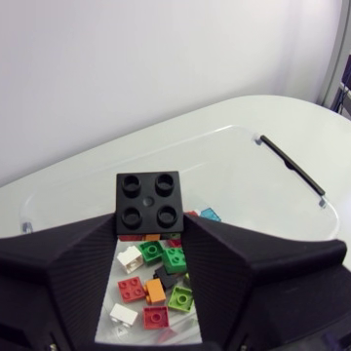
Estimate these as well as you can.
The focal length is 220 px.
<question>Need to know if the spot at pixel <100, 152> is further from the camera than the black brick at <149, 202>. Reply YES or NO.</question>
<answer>YES</answer>
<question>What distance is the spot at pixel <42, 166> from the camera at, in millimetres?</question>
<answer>~447 millimetres</answer>
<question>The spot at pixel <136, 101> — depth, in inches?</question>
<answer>~19.7 inches</answer>
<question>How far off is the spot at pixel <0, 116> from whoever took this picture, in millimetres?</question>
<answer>~314 millimetres</answer>
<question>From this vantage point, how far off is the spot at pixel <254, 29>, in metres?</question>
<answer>~0.564 metres</answer>
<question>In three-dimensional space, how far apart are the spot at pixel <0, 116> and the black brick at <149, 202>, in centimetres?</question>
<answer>~40.1 centimetres</answer>
